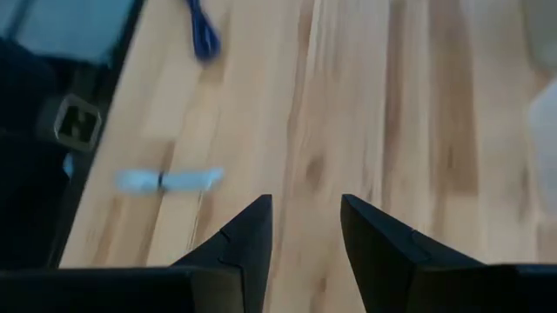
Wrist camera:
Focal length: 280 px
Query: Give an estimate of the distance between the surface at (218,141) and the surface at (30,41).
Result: ~32.5 cm
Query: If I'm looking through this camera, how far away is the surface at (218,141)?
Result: ~30.8 cm
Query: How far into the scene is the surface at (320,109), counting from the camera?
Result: ~30.4 cm
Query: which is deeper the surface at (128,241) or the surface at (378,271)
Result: the surface at (128,241)
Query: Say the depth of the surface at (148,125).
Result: ~32.5 cm
